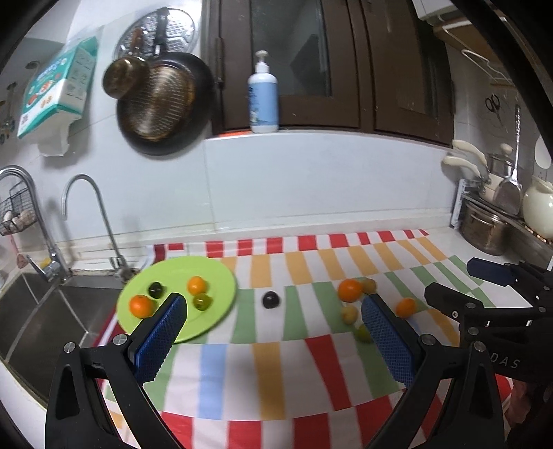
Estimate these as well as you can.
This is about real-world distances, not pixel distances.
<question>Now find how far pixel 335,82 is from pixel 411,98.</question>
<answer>~24.8cm.</answer>
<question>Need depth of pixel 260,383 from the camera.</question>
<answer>~20.1cm.</answer>
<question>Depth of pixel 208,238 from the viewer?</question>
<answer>~46.7cm.</answer>
